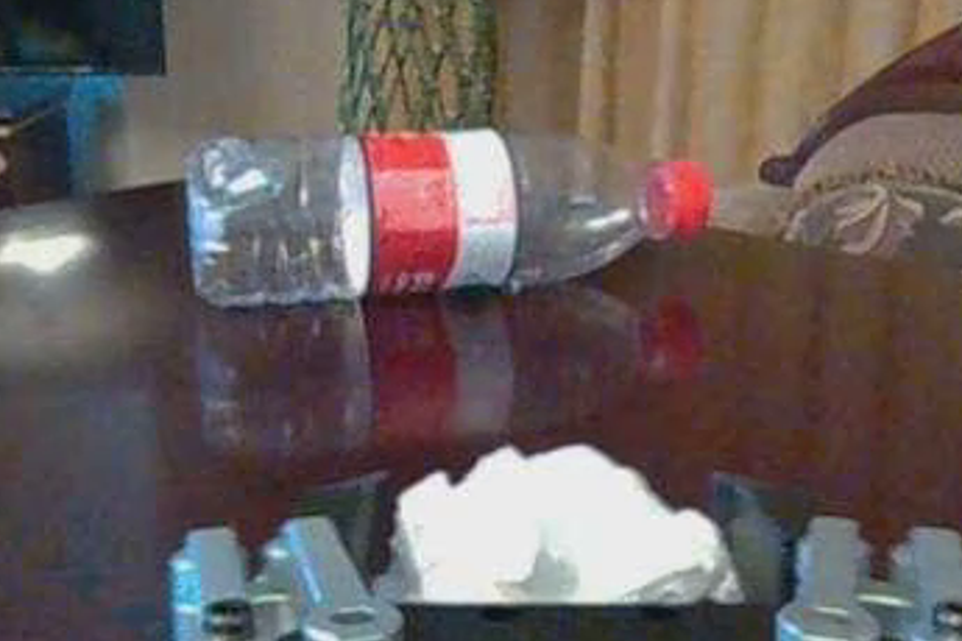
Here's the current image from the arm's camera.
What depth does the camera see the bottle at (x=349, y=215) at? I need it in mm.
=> 393 mm.
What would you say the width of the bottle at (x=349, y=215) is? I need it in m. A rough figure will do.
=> 0.06 m.
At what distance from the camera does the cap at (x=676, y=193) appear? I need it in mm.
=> 451 mm.
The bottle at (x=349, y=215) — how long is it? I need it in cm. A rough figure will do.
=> 21 cm.
